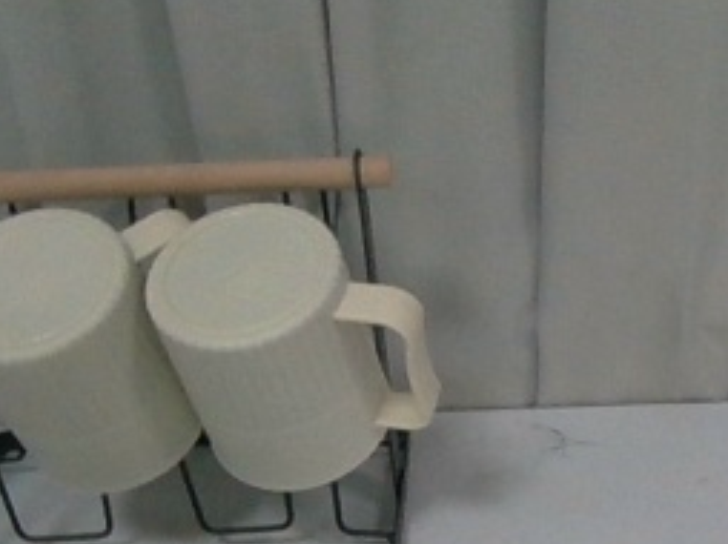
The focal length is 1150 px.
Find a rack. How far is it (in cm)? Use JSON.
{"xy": [342, 542], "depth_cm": 52.7}
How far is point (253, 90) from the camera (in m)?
0.506
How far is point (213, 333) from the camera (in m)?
0.409
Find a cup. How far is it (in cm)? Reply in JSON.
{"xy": [259, 313], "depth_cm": 41.2}
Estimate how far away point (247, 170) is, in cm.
47.2
